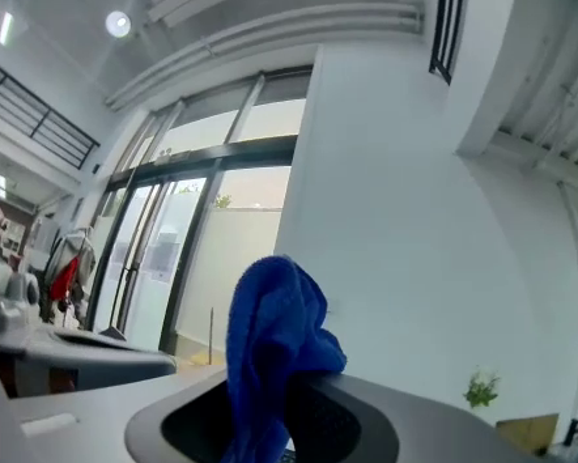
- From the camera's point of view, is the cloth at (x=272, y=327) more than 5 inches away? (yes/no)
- No.
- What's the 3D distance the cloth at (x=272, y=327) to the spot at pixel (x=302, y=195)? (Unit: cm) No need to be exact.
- roughly 124 centimeters
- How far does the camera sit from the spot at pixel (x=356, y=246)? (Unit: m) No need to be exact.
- Looks like 1.08 meters.
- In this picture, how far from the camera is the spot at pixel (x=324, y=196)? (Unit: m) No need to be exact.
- Close to 1.25 meters.
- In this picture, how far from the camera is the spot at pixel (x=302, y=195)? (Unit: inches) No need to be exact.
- 51 inches or so.
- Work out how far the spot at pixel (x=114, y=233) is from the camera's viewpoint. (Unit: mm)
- 2185 millimeters from the camera.
